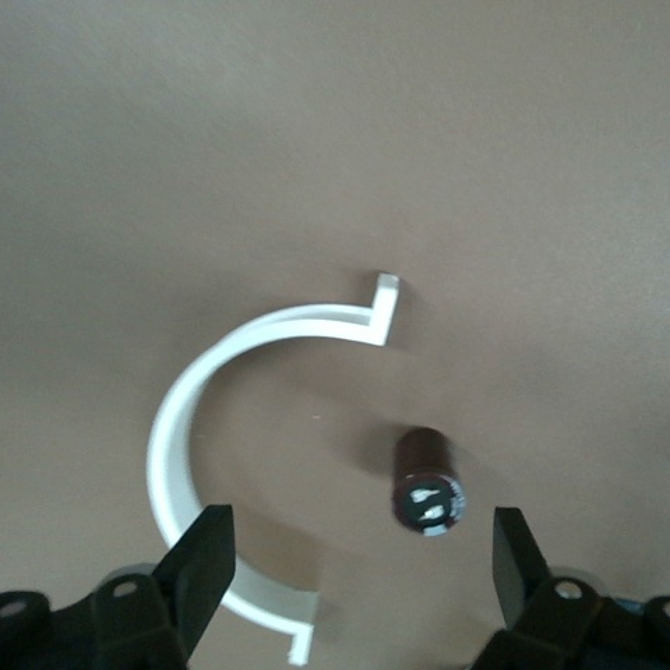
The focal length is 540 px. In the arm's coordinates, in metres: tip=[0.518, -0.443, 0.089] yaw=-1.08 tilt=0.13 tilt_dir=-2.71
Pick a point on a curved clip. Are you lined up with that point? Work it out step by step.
Curved clip: at (170, 443)
Going straight down, the gripper lands at: (376, 427)
Offset right in the image ≈ -0.091 m
Offset up in the image ≈ 0.001 m
Image right, in the arm's axes = (cos(yaw), sin(yaw)) = (cos(-1.08), sin(-1.08)) = (0.471, -0.882)
Image up, in the arm's axes = (-sin(yaw), cos(yaw)) = (0.882, 0.471)
Move = offset right × image right + offset up × image up = -0.091 × (0.471, -0.882) + 0.001 × (0.882, 0.471) = (-0.042, 0.081) m
Goal = tip + move = (0.518, -0.443) + (-0.042, 0.081) = (0.476, -0.362) m
Length of the move = √((-0.042)² + 0.081²) = 0.091 m
Lined up (within 0.02 m)? 0.091 ≥ 0.02, so no
